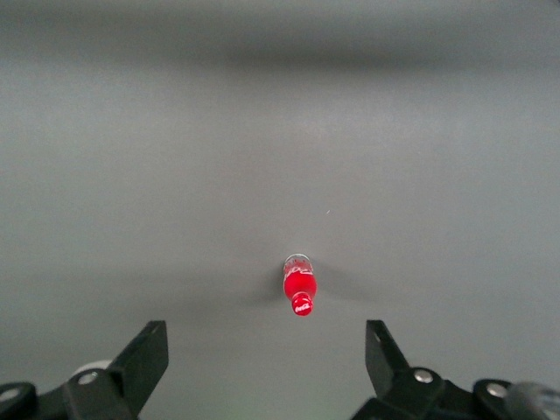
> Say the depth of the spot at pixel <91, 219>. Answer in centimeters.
63 centimeters
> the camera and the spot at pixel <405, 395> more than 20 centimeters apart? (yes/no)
No
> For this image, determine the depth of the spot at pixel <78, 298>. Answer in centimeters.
65 centimeters
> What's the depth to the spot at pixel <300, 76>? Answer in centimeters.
59 centimeters
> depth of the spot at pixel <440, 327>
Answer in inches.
26 inches
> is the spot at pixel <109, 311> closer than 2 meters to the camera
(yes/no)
Yes
